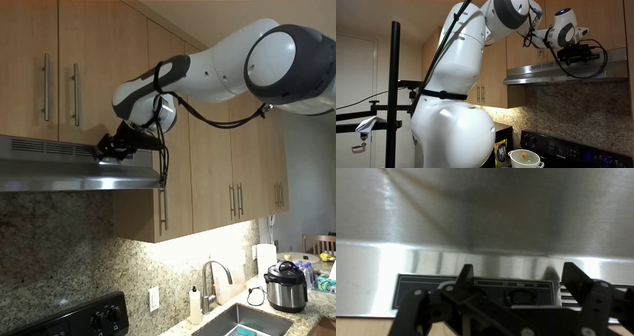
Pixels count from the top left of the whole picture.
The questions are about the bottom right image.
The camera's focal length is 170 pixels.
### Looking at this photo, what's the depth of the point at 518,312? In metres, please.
Close to 0.091 metres.

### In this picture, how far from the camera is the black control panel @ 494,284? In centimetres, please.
I'd say 16.0 centimetres.

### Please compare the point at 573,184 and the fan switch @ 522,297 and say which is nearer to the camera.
The point at 573,184, it seems.

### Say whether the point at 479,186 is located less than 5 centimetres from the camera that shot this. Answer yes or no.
No.

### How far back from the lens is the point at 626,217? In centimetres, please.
Somewhere near 13.4 centimetres.

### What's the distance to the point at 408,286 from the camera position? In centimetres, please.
The depth is 15.2 centimetres.

